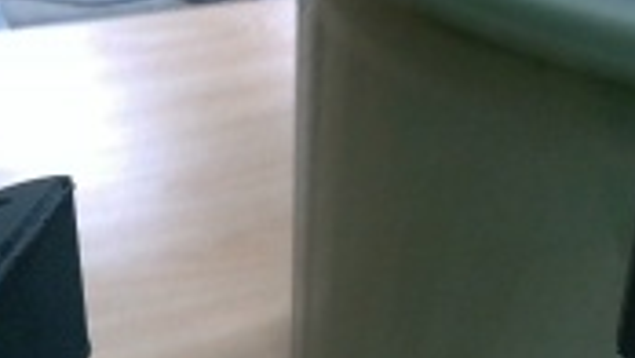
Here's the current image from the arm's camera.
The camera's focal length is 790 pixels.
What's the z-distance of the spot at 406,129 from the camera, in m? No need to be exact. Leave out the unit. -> 0.19
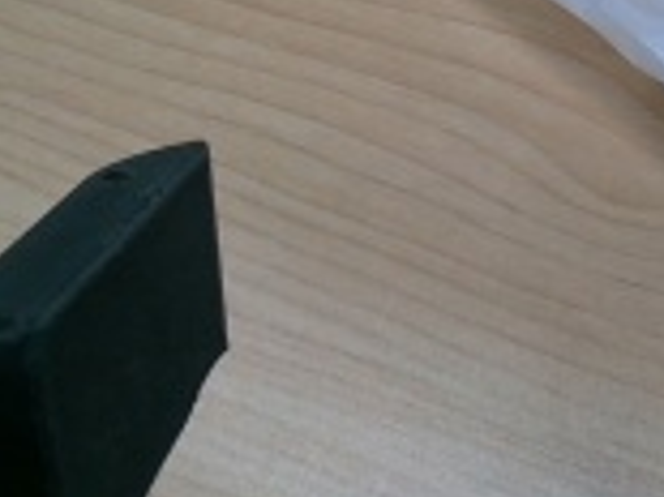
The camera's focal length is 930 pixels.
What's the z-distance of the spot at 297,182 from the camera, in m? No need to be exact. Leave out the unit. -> 0.18
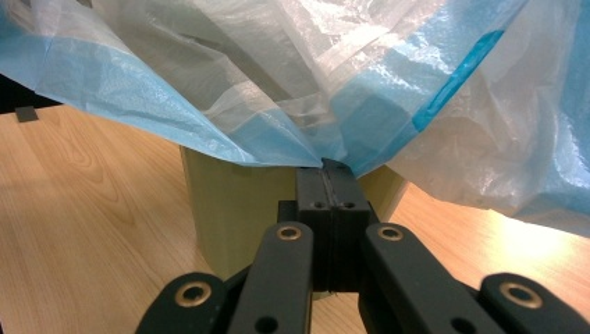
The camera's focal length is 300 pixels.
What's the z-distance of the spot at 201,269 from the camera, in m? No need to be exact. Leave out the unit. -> 0.25
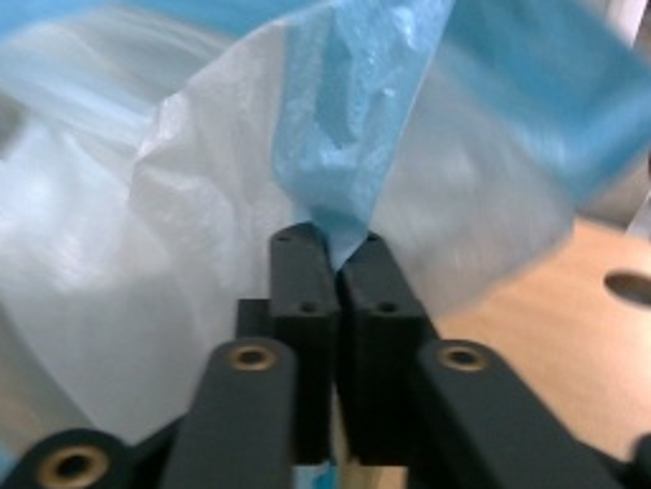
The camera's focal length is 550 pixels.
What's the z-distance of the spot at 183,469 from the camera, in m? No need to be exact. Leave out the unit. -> 0.05
